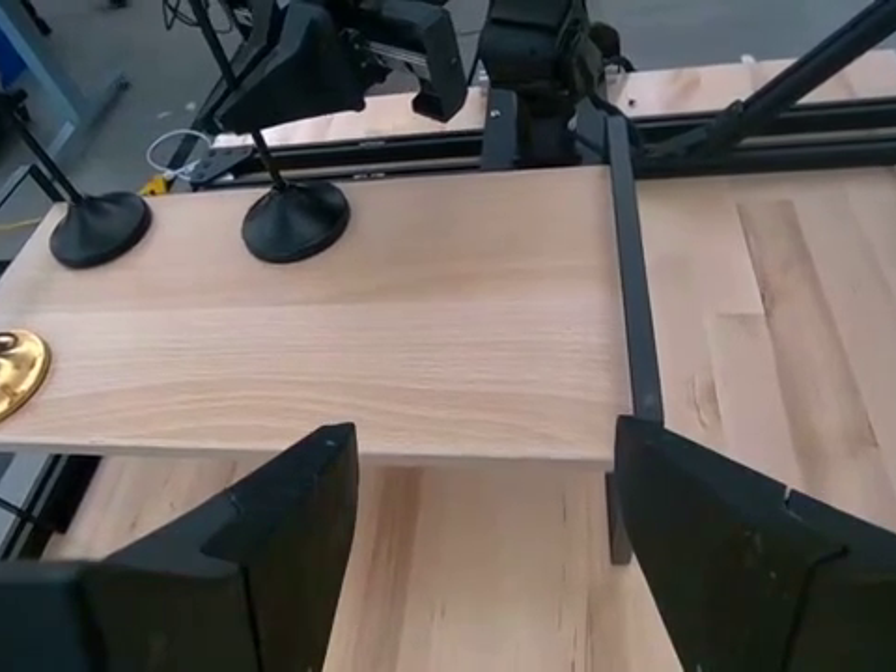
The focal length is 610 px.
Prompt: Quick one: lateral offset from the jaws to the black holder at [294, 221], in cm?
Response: left 9.6 centimetres

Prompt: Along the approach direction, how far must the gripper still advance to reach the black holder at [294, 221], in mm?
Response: around 268 millimetres

